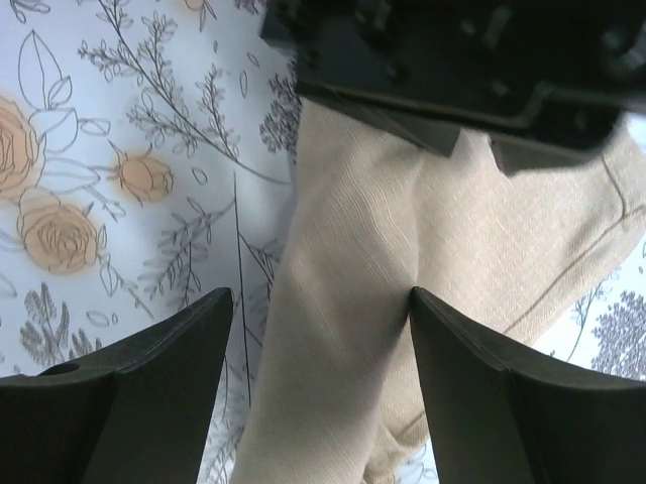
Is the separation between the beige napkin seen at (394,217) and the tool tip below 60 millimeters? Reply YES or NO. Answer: YES
